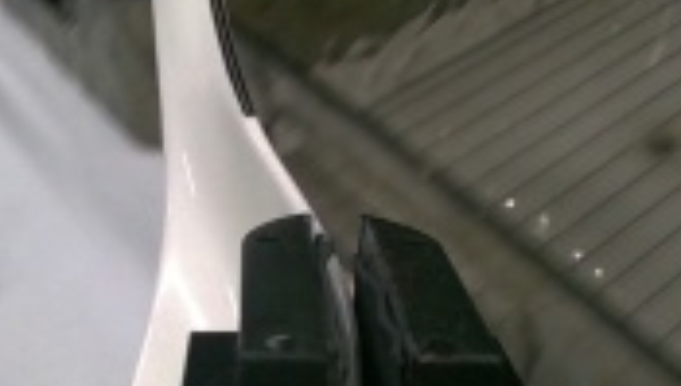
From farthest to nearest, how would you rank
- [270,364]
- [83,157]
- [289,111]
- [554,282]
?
[83,157] → [289,111] → [554,282] → [270,364]

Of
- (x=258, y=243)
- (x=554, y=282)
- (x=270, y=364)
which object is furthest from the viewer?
(x=554, y=282)

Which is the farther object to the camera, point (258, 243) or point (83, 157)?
point (83, 157)

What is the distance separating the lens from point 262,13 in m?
0.26

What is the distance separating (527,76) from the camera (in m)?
0.31

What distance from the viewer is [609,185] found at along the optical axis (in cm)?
27.3

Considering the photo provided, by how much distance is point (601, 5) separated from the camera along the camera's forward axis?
34.1cm

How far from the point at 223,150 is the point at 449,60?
0.22 meters

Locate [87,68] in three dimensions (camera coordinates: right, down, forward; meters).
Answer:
(-0.085, -0.042, 0.278)

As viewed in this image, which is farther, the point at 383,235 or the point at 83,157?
the point at 83,157

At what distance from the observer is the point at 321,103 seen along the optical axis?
0.18m

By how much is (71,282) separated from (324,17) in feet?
0.39

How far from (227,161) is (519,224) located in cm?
17.1

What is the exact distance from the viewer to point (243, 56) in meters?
0.20

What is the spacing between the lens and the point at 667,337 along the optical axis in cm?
23.4

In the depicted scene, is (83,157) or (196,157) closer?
(196,157)

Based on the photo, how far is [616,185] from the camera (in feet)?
0.90

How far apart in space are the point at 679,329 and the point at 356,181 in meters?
0.11

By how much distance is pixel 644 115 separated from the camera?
29.7 centimetres

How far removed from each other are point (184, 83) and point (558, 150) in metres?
0.19

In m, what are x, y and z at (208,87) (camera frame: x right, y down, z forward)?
(-0.017, -0.013, 0.108)

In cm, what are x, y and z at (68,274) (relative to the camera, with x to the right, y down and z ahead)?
(-7.9, 2.4, 23.9)

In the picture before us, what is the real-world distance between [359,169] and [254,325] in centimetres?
10.8
